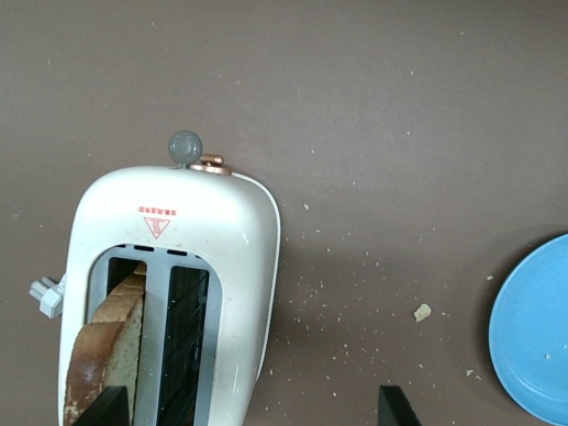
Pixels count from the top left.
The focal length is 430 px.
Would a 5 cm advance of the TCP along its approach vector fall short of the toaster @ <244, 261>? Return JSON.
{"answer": true}
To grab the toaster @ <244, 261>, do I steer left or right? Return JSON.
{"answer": "left"}
